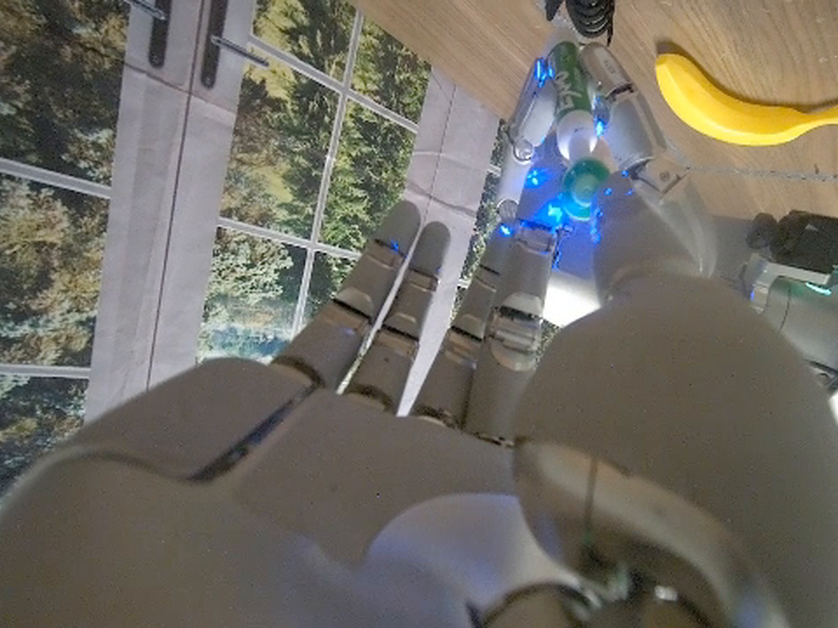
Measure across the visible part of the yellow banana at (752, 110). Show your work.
Actual size ≈ 15.1 cm
Edges: (658, 81), (813, 129)
Apparent size = √((813 − 658)² + (129 − 81)²) = 162 px
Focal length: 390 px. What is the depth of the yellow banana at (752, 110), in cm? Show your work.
Depth = focal length × actual size ÷ apparent size = 390 × 15.1 ÷ 162 = 36.4 cm
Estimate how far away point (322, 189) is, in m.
0.544
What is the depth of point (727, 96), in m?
0.384
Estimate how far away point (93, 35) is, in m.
0.381
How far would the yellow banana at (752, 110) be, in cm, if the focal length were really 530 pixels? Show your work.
Depth = focal length × actual size ÷ apparent size = 530 × 15.1 ÷ 162 = 49.4 cm
